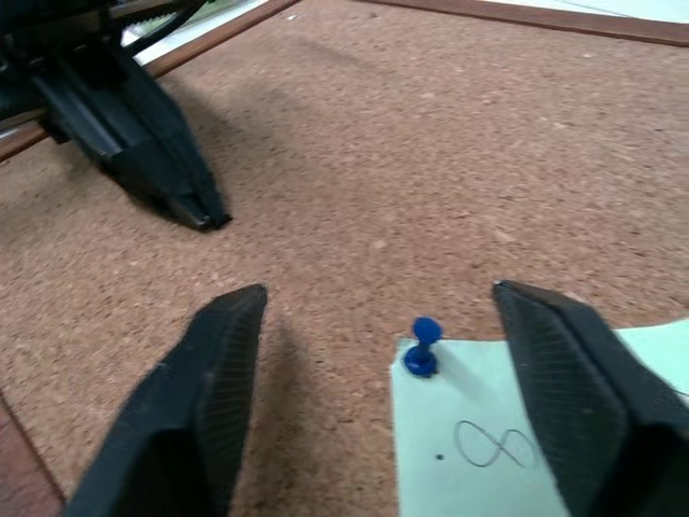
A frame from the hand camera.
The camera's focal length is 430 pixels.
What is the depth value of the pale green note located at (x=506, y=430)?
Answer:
approximately 3.4 in
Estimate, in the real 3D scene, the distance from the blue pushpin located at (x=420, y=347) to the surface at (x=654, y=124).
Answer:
approximately 4.9 in
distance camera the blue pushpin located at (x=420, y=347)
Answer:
approximately 3.6 in
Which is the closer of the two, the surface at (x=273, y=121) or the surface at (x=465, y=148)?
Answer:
the surface at (x=465, y=148)
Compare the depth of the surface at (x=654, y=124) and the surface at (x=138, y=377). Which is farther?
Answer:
the surface at (x=654, y=124)
